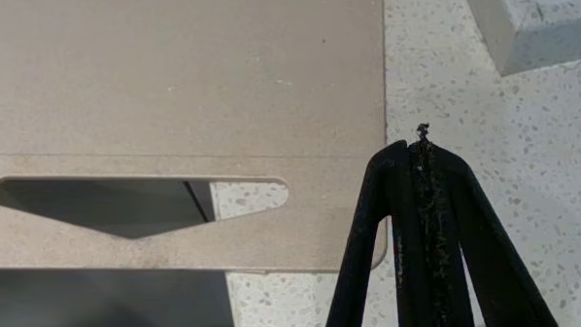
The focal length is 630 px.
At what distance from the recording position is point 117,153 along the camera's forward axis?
0.333 metres

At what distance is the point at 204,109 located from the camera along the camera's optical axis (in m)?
0.337

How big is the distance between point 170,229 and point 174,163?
0.111 ft

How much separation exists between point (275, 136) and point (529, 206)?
132 millimetres

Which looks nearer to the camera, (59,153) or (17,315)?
(59,153)

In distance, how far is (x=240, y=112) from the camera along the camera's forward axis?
334 mm

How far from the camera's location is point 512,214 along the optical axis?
29.2 centimetres

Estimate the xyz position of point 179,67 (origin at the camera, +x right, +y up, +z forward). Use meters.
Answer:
(-0.060, 0.052, 0.351)

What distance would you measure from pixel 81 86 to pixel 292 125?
11.9 cm

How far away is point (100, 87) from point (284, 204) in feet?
0.406

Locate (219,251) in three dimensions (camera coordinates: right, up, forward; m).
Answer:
(-0.034, -0.042, 0.303)

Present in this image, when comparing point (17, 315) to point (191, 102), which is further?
point (17, 315)

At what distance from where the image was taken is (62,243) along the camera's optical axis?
315mm

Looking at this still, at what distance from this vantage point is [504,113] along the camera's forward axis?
12.57 inches

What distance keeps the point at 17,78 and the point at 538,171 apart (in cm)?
28.2

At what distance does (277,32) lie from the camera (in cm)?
35.3

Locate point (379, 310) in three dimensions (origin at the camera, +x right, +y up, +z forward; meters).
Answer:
(0.040, -0.067, 0.280)

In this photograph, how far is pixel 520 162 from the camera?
30.5cm

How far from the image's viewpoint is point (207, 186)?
0.326m

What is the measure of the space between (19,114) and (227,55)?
0.374ft
